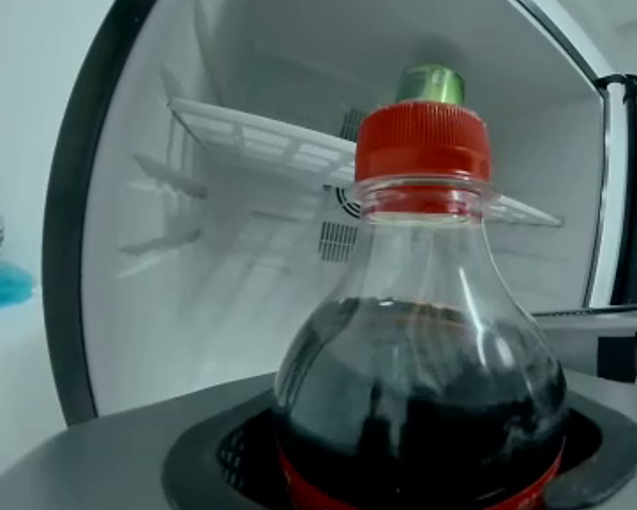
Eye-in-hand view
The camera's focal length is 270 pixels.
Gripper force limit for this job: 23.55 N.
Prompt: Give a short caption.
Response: Soda bottle at an open fridge

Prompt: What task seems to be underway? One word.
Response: Stocking

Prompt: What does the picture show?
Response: A bottle of dark liquid is held in front of an open, mostly empty fridge with a white shelf and a green-topped item inside.

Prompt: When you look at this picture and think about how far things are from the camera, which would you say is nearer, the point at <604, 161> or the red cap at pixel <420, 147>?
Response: red cap at pixel <420, 147>

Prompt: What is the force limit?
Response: 23.55 N

